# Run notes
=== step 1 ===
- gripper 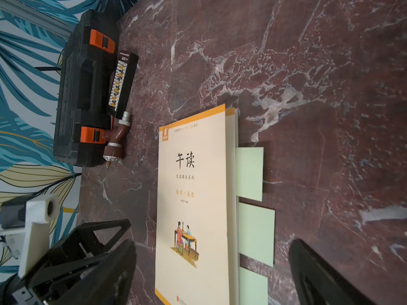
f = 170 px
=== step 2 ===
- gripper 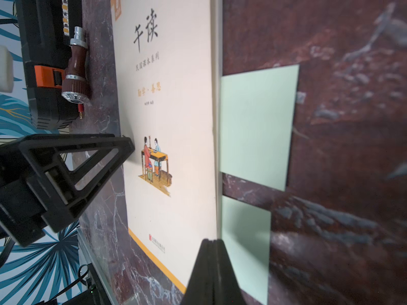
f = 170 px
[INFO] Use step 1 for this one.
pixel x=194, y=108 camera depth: 263 mm.
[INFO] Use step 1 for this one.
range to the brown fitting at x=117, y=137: 390 mm.
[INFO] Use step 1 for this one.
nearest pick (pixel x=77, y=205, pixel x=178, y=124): Pixel x=178, y=124.
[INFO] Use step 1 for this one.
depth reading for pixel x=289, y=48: 171 mm.
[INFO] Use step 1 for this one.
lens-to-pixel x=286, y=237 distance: 163 mm.
